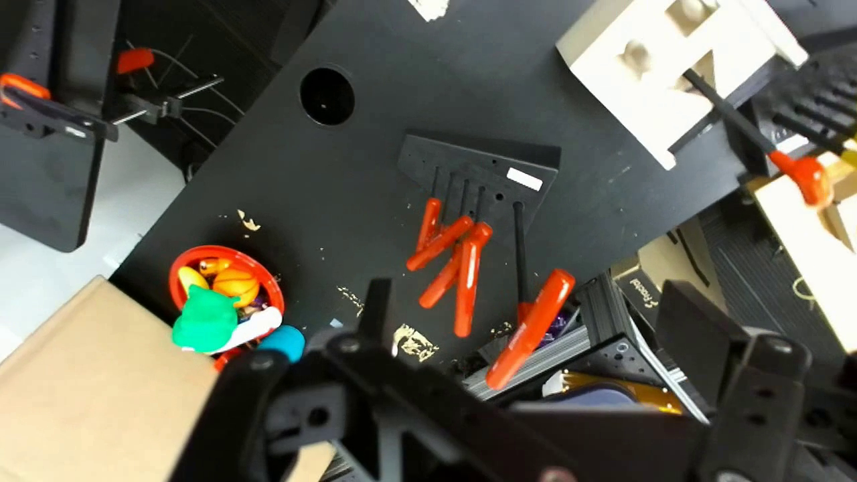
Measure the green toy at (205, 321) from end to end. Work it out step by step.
True span: about 8.9 cm
Edges: (197, 351), (215, 292)
Span in the image = sqrt((215 - 197)^2 + (351 - 292)^2) = 62 px
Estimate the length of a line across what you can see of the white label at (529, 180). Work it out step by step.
True span: about 4.5 cm
Edges: (508, 171), (541, 186)
Span in the image = sqrt((541 - 508)^2 + (186 - 171)^2) = 36 px
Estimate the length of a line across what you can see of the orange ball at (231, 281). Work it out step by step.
True span: about 6.1 cm
Edges: (220, 272), (253, 299)
Span in the image = sqrt((253 - 220)^2 + (299 - 272)^2) = 43 px
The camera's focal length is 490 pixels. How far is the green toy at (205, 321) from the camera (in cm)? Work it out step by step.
Depth = focal length * true span / span in the image = 490 * 8.9 / 62 = 70.3 cm
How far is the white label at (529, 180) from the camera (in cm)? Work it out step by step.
Depth = focal length * true span / span in the image = 490 * 4.5 / 36 = 61.2 cm
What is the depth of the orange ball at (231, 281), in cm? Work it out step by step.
Depth = focal length * true span / span in the image = 490 * 6.1 / 43 = 69.5 cm
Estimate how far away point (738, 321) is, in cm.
171.0
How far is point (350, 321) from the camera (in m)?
0.81
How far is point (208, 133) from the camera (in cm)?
146.3
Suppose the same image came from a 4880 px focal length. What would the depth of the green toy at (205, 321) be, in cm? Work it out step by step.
Depth = focal length * true span / span in the image = 4880 * 8.9 / 62 = 700.5 cm
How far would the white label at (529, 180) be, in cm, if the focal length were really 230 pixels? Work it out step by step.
Depth = focal length * true span / span in the image = 230 * 4.5 / 36 = 28.8 cm
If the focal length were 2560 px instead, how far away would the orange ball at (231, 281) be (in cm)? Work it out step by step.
Depth = focal length * true span / span in the image = 2560 * 6.1 / 43 = 363.2 cm
